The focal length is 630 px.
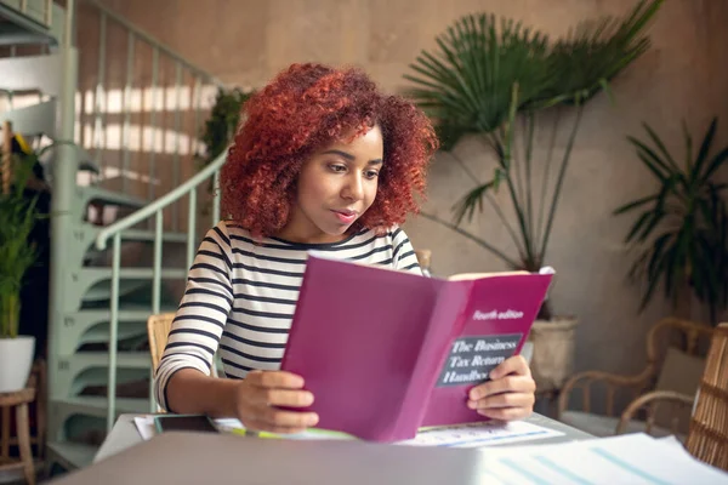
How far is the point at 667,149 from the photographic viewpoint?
319cm

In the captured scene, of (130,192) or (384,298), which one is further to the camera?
(130,192)

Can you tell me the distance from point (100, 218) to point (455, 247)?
2.56m

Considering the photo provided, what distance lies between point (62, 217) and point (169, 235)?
0.79 m

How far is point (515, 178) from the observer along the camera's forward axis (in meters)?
3.52

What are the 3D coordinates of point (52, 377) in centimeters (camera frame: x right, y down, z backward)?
(-151, 66, -306)

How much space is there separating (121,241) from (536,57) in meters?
2.91

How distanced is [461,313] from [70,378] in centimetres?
287

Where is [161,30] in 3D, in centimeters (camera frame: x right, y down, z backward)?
(-146, -153, -456)

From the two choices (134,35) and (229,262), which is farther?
(134,35)

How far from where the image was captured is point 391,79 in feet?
12.9

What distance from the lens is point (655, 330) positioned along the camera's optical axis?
108 inches

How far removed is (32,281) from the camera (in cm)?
330

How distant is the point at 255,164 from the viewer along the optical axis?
1254 mm

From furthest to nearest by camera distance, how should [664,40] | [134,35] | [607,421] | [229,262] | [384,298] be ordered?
[134,35] → [664,40] → [607,421] → [229,262] → [384,298]

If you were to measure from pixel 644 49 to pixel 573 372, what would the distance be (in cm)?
166

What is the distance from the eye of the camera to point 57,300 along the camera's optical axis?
308 cm

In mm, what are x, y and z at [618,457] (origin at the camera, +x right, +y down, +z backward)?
(239, 203, -595)

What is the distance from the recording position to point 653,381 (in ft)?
9.64

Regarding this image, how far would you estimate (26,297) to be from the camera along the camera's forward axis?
3.40 meters

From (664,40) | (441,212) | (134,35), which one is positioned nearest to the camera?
(664,40)

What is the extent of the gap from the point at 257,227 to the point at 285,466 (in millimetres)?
784

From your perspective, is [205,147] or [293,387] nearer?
[293,387]
